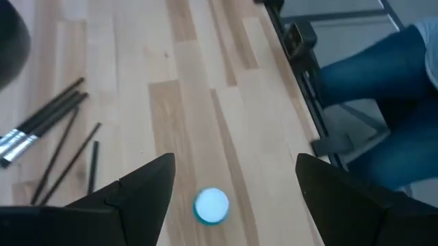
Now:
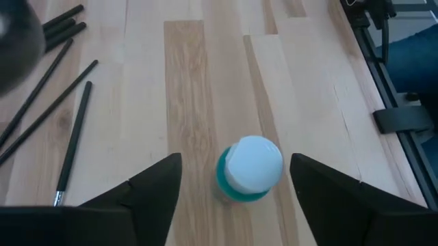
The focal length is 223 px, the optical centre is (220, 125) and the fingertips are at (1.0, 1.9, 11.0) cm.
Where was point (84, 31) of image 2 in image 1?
[87, 98]
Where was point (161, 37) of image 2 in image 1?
[147, 98]
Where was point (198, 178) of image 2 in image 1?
[184, 207]
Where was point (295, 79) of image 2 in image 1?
[252, 121]
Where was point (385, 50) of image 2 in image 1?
[317, 91]
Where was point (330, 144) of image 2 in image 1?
[279, 170]
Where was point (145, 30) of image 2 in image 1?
[133, 93]
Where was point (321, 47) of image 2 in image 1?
[271, 92]
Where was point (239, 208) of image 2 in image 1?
[215, 226]
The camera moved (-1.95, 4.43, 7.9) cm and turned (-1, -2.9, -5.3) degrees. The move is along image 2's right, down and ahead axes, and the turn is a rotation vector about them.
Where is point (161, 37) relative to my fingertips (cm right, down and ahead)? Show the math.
Match in image 1: (147, 98)
Lens distortion: small
With the camera's turn undone = (147, 98) rotated by (1, 2.9, 5.3) degrees = (162, 88)
Shift in y = 88 - 37 = 51 px
Pixels from centre = 88 - 125 = -37 px
Depth = (focal length × move down - pixels from centre × move ahead) / shift = (223 × 4.43 - (-37) × 7.9) / 51 = (987.89 - (-292.3)) / 51 = 1280.19 / 51 = 25.1 cm
Right of the camera = (x - centre x) × depth / focal length = (161 - 220) × 25.1 / 223 = -6.6 cm
Down from the camera = (y - centre y) × depth / focal length = (37 - 125) × 25.1 / 223 = -9.9 cm
From the fingertips = (right, down, depth) - fingertips = (-6.6, -9.9, 25.1) - (1.0, 1.9, 11.0) = (-7.6, -11.8, 14.1) cm
Would closing now pinch that exact spot? no
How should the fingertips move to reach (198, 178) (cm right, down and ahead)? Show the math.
Match in image 1: (184, 207)
Lens distortion: small
With the camera's turn undone = (184, 207) rotated by (1, 2.9, 5.3) degrees = (189, 199)
Shift in y = 199 - 178 = 21 px
Pixels from centre = 199 - 125 = 74 px
Depth = (focal length × move down - pixels from centre × move ahead) / shift = (223 × 4.43 - 74 × 7.9) / 21 = (987.89 - 584.6) / 21 = 403.29 / 21 = 19.2 cm
Right of the camera = (x - centre x) × depth / focal length = (198 - 220) × 19.2 / 223 = -1.9 cm
Down from the camera = (y - centre y) × depth / focal length = (178 - 125) × 19.2 / 223 = 4.6 cm
From the fingertips = (right, down, depth) - fingertips = (-1.9, 4.6, 19.2) - (1.0, 1.9, 11.0) = (-2.9, 2.7, 8.2) cm
Would closing now pinch that exact spot? no
